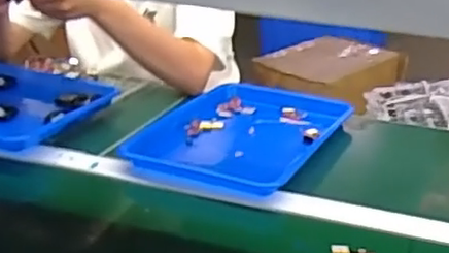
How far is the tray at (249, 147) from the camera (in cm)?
100.4
